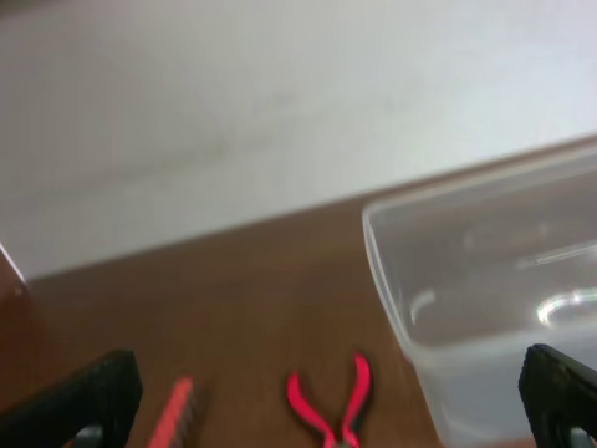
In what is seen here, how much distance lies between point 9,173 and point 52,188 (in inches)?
2.44

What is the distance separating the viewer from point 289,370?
0.351m

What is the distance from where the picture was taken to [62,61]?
1.859 ft

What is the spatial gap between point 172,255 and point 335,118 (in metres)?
0.321

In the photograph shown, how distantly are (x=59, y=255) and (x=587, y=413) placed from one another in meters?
0.774

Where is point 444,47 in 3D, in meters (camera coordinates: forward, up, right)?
(0.532, 0.239, 0.199)

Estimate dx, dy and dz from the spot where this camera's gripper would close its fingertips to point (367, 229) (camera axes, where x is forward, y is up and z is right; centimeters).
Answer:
(22.9, 3.0, 4.9)

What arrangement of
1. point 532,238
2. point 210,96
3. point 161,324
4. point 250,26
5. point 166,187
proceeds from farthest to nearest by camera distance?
point 166,187, point 210,96, point 250,26, point 161,324, point 532,238

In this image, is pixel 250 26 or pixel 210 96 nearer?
pixel 250 26

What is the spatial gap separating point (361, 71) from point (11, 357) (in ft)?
1.871

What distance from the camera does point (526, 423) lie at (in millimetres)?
228

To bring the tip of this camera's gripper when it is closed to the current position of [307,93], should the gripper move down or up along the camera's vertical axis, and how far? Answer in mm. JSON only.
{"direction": "up", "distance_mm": 216}

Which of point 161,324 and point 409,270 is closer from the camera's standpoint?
point 409,270

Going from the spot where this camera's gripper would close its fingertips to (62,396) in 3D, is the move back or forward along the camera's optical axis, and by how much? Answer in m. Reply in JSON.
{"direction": "back", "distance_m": 0.021}

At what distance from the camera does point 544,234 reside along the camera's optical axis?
36.0 cm

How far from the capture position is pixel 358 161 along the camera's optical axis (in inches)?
23.98

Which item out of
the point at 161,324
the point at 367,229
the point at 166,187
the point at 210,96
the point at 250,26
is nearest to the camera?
the point at 367,229

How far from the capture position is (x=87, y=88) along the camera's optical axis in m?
0.580

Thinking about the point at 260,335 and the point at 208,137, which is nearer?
the point at 260,335

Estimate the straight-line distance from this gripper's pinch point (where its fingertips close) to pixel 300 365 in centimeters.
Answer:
27.1

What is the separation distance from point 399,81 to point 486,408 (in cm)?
45.6

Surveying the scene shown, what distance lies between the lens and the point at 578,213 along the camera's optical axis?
0.350 m

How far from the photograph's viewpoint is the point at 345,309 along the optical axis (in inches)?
15.67

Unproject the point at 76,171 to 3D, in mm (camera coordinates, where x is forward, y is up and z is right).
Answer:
(634, 79, -331)

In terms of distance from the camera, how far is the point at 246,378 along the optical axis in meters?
0.358

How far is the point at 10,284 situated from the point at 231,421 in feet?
1.869

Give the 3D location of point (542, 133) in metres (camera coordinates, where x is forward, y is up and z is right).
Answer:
(0.579, 0.137, 0.370)
